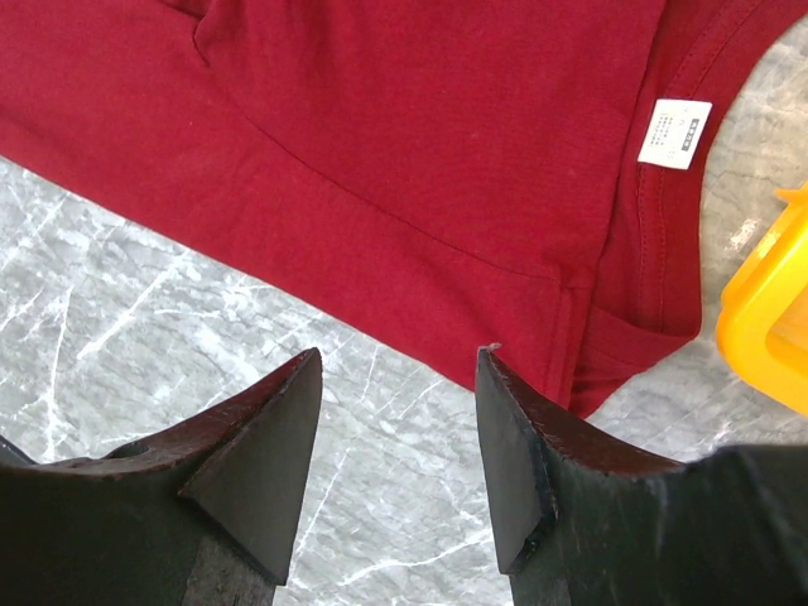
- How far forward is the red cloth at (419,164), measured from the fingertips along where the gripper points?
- 119 mm
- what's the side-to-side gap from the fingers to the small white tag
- Right: 114 mm
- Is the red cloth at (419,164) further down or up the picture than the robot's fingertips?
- Up
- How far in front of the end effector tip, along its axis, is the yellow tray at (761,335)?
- 13 mm
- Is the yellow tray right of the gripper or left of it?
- Right
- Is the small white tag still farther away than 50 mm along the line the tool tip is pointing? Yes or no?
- Yes
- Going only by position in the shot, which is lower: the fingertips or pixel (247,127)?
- The fingertips
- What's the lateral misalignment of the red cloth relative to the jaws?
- Right: 7 mm
